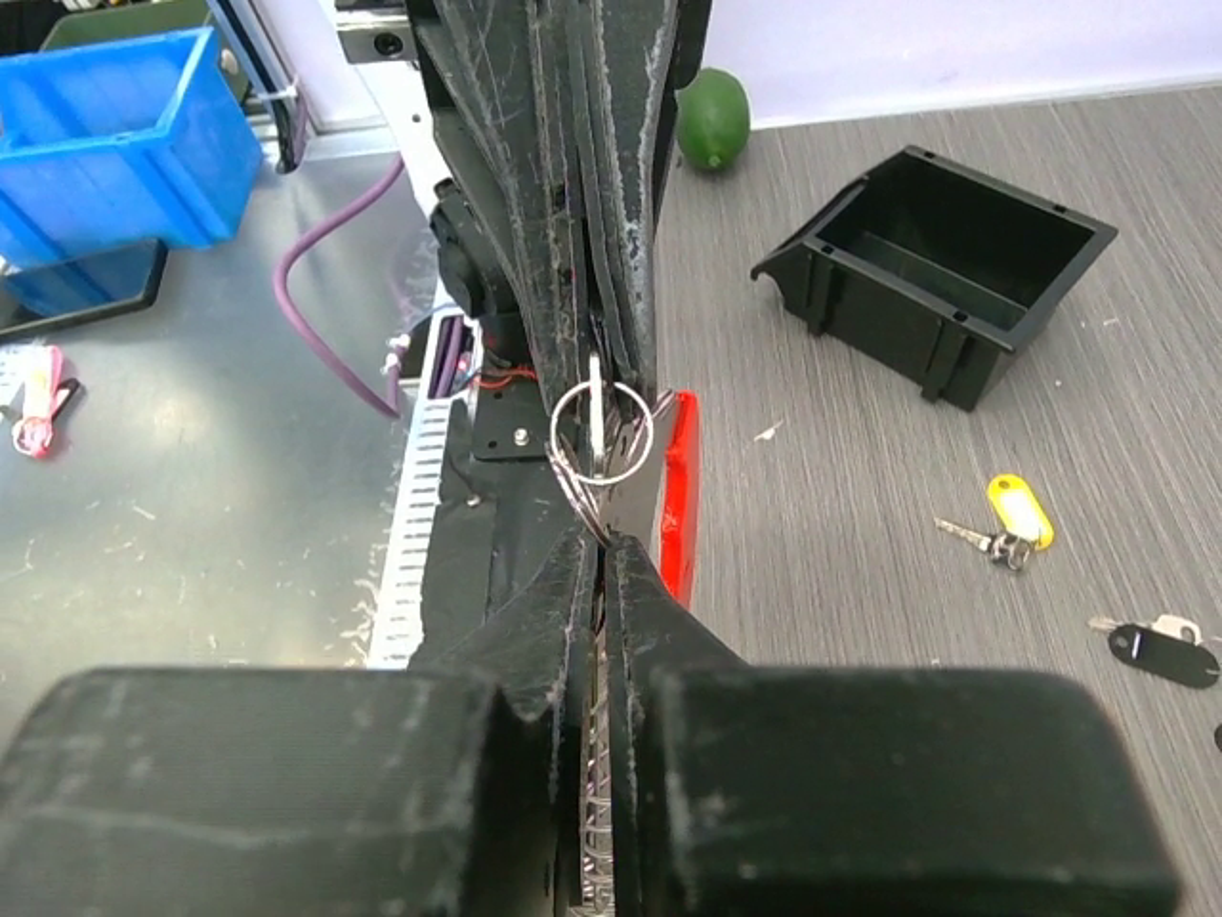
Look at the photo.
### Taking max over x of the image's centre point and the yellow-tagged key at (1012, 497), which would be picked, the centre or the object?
The object

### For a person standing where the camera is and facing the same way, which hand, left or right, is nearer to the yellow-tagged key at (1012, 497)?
Right

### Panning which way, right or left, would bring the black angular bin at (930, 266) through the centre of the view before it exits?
Right

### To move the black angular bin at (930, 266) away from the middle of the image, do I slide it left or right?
Right

